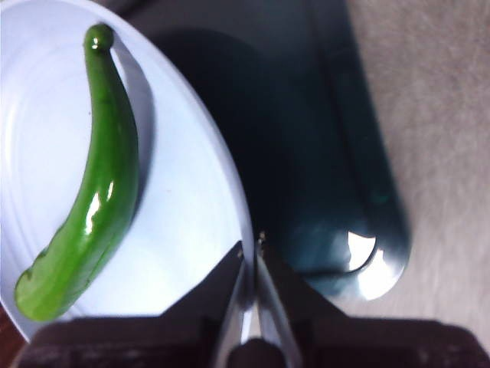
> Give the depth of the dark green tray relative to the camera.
14.7 centimeters
